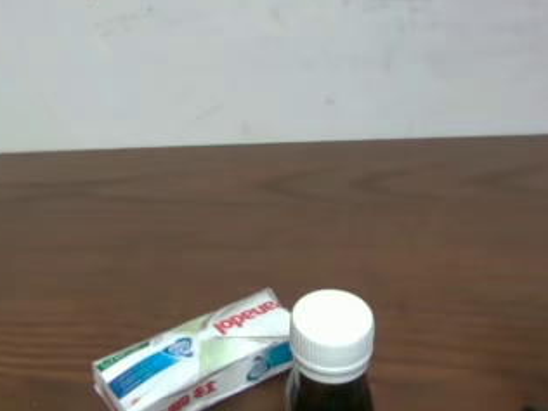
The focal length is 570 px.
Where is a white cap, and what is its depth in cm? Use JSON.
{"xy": [333, 318], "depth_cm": 19.7}
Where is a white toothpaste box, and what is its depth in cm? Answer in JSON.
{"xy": [167, 377], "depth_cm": 28.7}
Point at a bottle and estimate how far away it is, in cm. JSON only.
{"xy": [330, 408], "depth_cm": 20.0}
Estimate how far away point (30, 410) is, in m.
0.319
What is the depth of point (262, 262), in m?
0.428
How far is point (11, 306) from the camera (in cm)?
40.6
